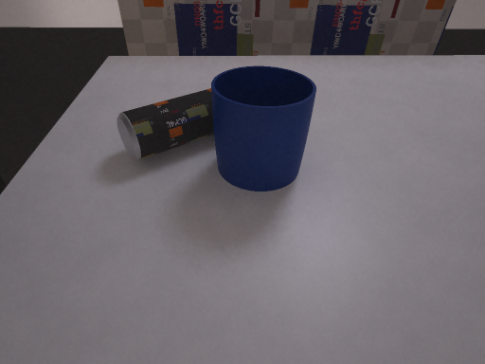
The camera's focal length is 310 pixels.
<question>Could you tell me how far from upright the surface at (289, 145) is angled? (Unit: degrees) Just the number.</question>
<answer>2</answer>
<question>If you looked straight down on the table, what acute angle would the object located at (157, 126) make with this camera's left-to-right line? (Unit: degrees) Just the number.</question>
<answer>37</answer>
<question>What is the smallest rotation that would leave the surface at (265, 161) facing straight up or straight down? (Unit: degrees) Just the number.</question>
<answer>88</answer>
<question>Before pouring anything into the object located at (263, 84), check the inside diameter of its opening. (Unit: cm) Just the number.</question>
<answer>9.0</answer>
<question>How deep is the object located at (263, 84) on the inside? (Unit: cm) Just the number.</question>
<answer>9.0</answer>
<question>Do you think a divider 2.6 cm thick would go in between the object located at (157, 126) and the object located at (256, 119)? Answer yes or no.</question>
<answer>No</answer>
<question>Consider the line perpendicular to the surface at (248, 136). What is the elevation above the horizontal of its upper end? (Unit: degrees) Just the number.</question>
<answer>1</answer>
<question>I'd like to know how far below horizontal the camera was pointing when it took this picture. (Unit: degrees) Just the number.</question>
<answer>40</answer>
